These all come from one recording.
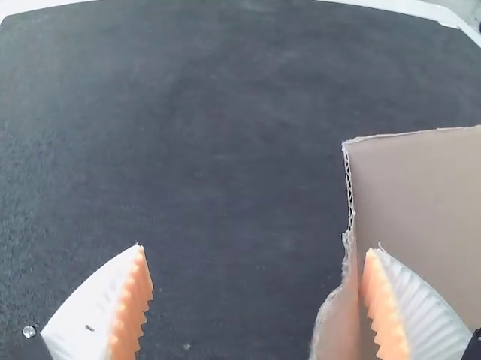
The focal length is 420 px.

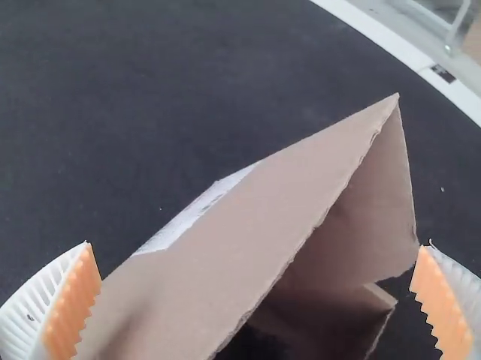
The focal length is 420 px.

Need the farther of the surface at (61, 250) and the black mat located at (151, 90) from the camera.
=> the black mat located at (151, 90)
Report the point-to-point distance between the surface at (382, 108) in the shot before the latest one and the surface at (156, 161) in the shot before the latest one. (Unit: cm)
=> ~29.4 centimeters
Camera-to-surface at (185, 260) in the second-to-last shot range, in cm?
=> ~31.2 centimeters
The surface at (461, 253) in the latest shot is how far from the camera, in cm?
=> ~37.3 centimeters
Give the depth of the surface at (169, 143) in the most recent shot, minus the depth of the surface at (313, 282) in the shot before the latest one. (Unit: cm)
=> 5.7 centimeters
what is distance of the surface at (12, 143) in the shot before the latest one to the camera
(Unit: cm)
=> ~36.2 centimeters
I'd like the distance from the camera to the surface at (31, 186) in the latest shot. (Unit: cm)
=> ~30.5 centimeters
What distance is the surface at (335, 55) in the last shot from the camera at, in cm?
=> ~56.2 centimeters
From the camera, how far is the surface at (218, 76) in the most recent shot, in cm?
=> ~46.0 centimeters
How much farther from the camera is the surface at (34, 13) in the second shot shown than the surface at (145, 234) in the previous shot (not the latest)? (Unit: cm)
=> 16.8 centimeters
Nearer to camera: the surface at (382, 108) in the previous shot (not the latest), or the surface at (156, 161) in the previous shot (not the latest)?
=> the surface at (156, 161) in the previous shot (not the latest)
